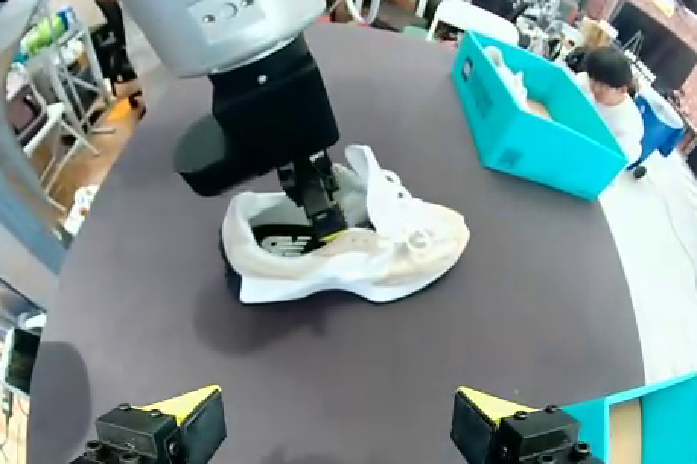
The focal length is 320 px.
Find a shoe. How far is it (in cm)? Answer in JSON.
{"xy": [414, 238], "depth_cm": 32.8}
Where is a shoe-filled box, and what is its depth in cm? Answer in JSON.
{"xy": [550, 137], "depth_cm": 41.2}
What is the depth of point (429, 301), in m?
0.38
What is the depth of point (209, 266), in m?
0.37
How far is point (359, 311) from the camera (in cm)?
36.6
